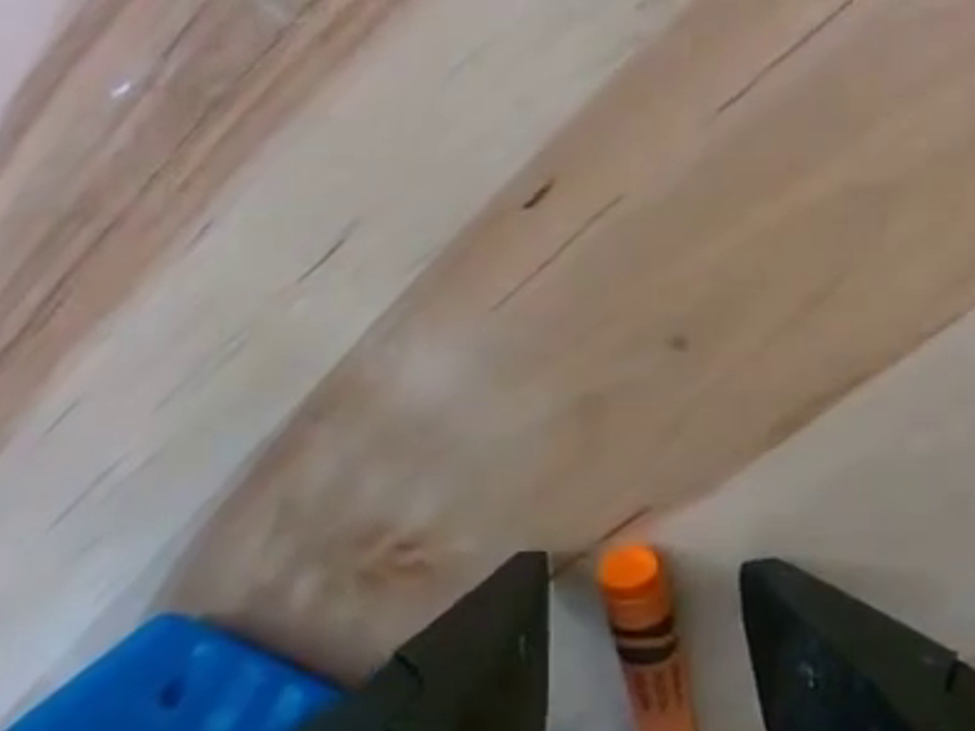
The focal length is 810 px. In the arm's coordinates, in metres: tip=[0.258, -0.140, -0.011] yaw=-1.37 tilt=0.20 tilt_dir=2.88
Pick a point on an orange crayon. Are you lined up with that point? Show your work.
Orange crayon: at (654, 704)
Where the gripper would land: (655, 589)
Gap right in the picture: about 0.001 m
Gap up in the picture: about -0.015 m
Picture right, in the arm's axes = (cos(yaw), sin(yaw)) = (cos(-1.37), sin(-1.37)) = (0.199, -0.980)
Picture up, in the arm's axes = (-sin(yaw), cos(yaw)) = (0.980, 0.199)
Move = gap right * picture right + gap up * picture up = 0.001 * (0.199, -0.980) + (-0.015) * (0.980, 0.199) = (-0.015, -0.004) m
New position = tip + move = (0.258, -0.140) + (-0.015, -0.004) = (0.243, -0.144) m
Length of the move = sqrt((-0.015)^2 + (-0.004)^2) = 0.016 m
Lined up (within 0.02 m)? 0.016 < 0.02, so yes
